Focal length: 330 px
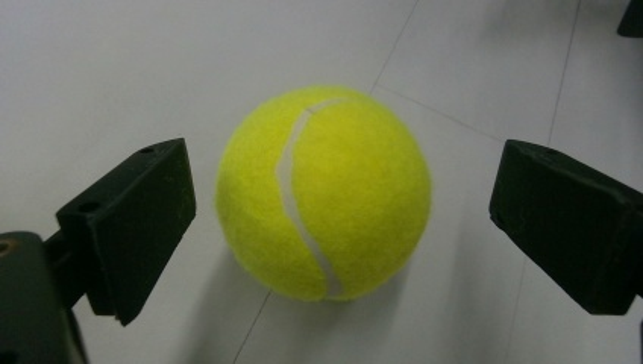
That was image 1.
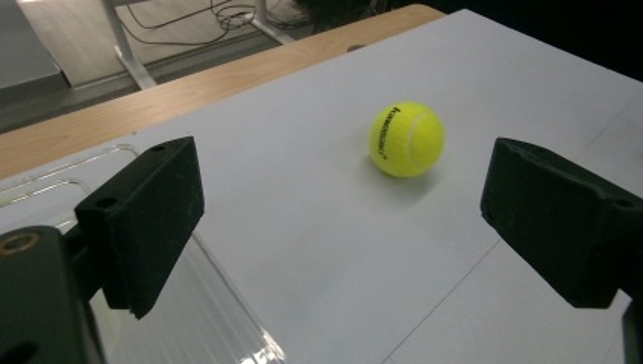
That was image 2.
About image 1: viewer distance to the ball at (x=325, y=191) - 7.5 centimeters
